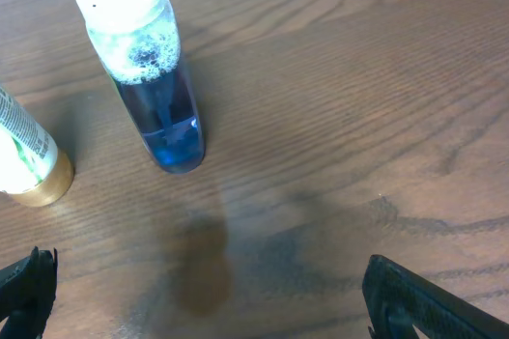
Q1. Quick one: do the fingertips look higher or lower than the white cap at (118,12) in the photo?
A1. lower

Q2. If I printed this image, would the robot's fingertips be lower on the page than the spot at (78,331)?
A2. no

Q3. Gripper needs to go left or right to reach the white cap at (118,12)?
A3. left

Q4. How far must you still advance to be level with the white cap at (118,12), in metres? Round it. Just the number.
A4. 0.07

